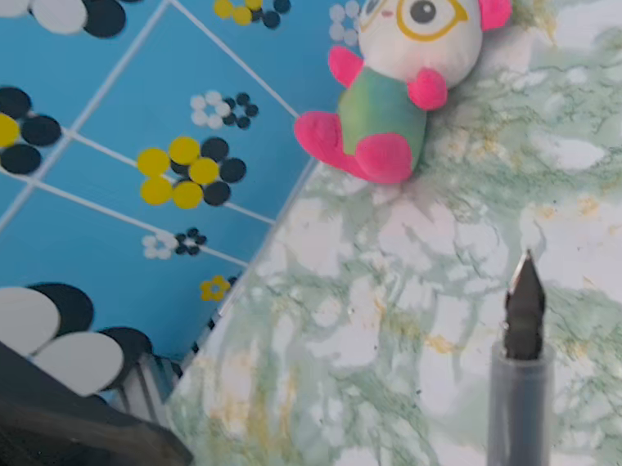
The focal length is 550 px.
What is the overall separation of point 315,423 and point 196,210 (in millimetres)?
283

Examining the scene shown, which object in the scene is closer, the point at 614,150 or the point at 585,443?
the point at 585,443

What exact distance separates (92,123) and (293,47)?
19.5 centimetres

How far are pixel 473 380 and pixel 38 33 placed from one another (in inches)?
17.49

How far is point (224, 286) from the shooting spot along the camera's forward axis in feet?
2.336

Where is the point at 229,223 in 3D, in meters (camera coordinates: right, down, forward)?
(-0.080, -0.010, 0.680)

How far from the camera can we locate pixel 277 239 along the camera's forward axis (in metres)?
0.604

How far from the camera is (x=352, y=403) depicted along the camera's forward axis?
439 mm

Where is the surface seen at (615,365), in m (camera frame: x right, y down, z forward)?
(0.172, 0.074, 0.283)

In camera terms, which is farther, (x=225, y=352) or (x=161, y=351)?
(x=161, y=351)

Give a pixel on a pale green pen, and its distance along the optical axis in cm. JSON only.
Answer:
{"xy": [515, 418], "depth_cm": 7.9}

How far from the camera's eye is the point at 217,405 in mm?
577

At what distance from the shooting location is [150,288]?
682 millimetres

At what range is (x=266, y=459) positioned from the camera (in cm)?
49.5

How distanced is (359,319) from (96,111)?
1.002ft

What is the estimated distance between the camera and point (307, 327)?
1.693 feet

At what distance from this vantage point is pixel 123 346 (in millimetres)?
702

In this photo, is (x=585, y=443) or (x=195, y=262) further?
(x=195, y=262)
